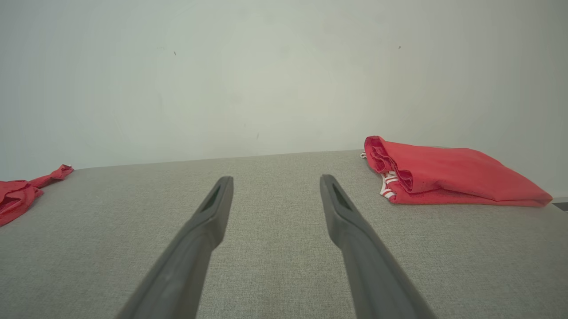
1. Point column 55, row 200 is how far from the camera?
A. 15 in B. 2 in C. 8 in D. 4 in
A. 15 in
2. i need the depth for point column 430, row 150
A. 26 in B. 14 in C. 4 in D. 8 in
B. 14 in
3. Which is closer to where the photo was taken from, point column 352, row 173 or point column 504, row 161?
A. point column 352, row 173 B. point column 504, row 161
A. point column 352, row 173
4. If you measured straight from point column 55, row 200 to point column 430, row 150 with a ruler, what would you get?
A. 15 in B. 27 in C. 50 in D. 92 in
B. 27 in
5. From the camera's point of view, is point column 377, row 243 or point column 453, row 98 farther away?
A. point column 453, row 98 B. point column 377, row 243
A. point column 453, row 98
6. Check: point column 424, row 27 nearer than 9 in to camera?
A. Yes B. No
B. No
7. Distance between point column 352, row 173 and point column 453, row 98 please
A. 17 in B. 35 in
A. 17 in
